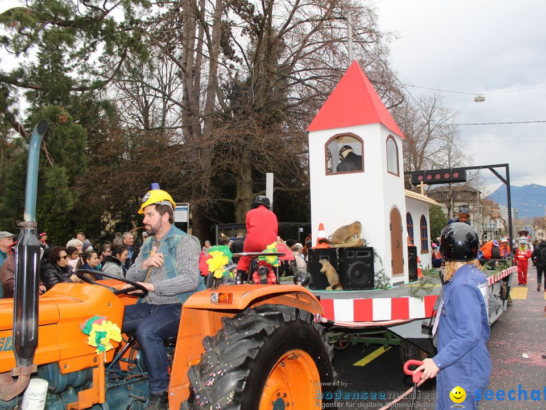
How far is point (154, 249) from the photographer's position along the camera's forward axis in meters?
3.45

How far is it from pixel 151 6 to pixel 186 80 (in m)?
6.46

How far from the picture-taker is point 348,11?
16475 mm

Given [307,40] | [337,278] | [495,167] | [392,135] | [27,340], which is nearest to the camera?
[27,340]

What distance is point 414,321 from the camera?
5.13m

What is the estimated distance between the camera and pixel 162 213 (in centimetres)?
347

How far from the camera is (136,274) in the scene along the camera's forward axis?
3.52 metres

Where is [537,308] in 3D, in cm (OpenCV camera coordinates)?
(628, 246, 1138)

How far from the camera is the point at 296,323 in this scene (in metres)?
3.18

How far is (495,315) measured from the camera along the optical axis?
763 cm

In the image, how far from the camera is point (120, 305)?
10.0 ft

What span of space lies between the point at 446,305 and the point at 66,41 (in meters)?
11.8

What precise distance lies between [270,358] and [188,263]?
886mm

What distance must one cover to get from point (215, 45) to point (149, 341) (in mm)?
18447

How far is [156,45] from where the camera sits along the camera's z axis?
60.9 feet

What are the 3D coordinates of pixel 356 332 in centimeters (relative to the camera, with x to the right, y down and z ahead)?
(97, 148, 559)

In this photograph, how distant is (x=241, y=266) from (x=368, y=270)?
174cm

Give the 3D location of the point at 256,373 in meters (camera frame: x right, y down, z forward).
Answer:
(-0.10, 0.96, 2.74)

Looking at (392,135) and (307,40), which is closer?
(392,135)

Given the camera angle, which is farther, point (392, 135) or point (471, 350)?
point (392, 135)

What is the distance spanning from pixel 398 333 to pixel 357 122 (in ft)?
11.0

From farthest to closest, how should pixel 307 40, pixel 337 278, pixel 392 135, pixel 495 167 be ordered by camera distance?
pixel 307 40
pixel 495 167
pixel 392 135
pixel 337 278

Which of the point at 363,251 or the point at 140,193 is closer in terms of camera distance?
the point at 363,251
